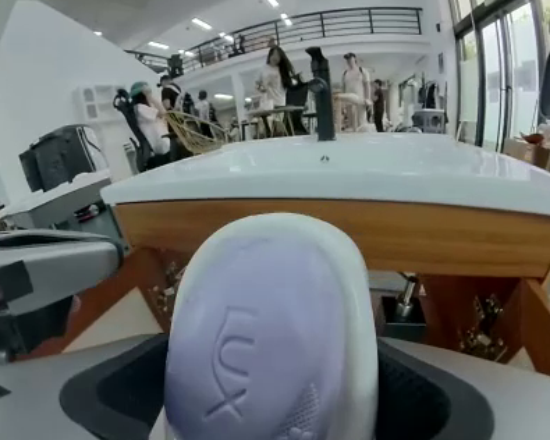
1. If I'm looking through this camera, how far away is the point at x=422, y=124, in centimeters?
about 340.8 cm
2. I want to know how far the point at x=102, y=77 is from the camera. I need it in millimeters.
about 2726 mm
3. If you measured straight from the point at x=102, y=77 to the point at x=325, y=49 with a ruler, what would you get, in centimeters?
about 493.0 cm
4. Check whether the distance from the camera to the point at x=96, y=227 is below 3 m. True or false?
true
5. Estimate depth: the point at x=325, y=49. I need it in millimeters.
about 4499 mm
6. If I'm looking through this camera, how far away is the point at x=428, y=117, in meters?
about 3.303 m
